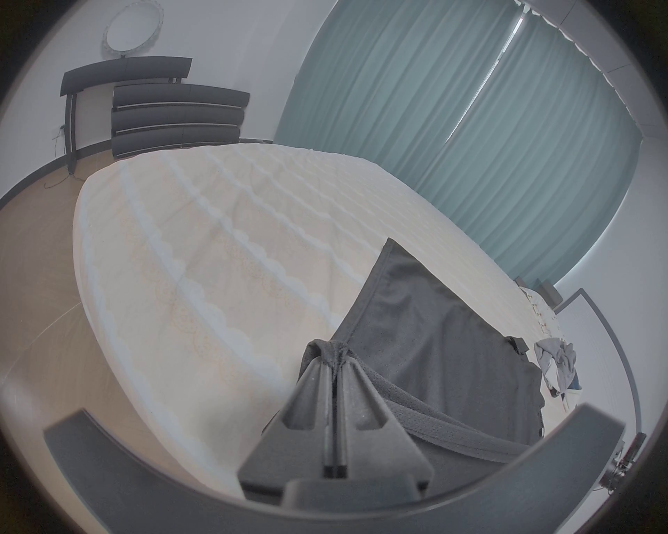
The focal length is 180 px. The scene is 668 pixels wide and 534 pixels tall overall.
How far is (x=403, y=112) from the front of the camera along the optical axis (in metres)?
1.165

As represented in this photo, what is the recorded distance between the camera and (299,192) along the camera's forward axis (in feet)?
1.072

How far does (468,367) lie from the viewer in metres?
0.201

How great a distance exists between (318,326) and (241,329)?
0.216 feet

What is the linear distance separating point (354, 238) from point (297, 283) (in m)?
0.148

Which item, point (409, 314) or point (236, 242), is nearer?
point (236, 242)

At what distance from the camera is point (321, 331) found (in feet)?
0.519

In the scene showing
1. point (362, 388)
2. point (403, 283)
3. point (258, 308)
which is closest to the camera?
point (362, 388)

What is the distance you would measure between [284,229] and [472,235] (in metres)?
1.723

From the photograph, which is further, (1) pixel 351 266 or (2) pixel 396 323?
(1) pixel 351 266

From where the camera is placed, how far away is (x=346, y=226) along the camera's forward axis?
1.029 feet

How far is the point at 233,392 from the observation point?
0.097 metres

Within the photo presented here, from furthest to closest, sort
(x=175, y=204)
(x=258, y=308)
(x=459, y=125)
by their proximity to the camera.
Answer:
(x=459, y=125)
(x=175, y=204)
(x=258, y=308)

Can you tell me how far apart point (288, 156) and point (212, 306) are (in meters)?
0.446

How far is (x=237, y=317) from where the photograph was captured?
0.132m

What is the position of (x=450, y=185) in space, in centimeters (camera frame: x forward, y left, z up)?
(126.8, -97.8, 68.0)

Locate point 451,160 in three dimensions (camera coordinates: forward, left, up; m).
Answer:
(1.175, -0.965, 0.868)

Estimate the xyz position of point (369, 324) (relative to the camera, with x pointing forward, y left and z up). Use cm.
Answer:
(18.4, -3.9, -6.1)

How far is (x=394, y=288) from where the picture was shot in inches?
9.70

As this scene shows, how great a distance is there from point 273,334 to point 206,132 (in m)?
1.937

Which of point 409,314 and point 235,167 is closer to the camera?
point 409,314

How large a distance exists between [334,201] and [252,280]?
0.273 m

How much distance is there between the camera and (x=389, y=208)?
0.515 meters
